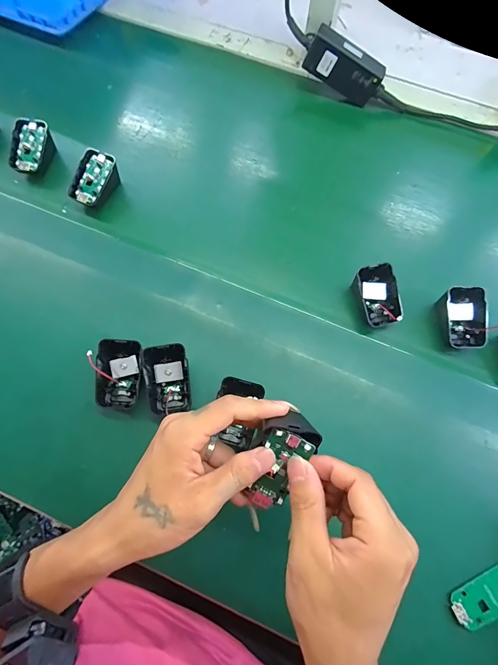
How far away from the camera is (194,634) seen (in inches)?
14.37

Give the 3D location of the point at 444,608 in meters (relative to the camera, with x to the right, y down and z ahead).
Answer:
(0.181, 0.254, 0.311)

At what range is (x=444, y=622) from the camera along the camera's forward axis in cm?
30.7

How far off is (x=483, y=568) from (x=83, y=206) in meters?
0.613

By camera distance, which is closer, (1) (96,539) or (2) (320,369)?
(1) (96,539)

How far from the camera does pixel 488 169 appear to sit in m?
0.570

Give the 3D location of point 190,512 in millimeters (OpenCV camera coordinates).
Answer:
(-37, 113, 213)

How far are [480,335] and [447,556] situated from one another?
0.761 feet

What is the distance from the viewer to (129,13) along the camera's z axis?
626mm

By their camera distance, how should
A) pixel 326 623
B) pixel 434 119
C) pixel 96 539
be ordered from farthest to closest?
pixel 434 119, pixel 96 539, pixel 326 623

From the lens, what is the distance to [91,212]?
1.491 ft

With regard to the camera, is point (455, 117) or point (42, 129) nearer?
point (42, 129)

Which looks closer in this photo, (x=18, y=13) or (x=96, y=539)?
(x=96, y=539)

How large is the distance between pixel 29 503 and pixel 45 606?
11.9cm

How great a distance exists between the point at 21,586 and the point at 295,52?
0.768 m

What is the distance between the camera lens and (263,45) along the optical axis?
582mm

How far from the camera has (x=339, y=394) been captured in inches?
14.36

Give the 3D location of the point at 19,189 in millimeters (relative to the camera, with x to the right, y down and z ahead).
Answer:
(-313, -194, 459)

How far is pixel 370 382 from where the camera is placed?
1.216 feet

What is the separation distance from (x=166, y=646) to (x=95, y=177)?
0.540 m

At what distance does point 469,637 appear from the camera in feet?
0.979

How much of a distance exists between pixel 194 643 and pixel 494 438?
1.263 ft

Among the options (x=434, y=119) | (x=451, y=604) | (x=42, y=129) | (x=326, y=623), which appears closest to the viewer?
(x=326, y=623)
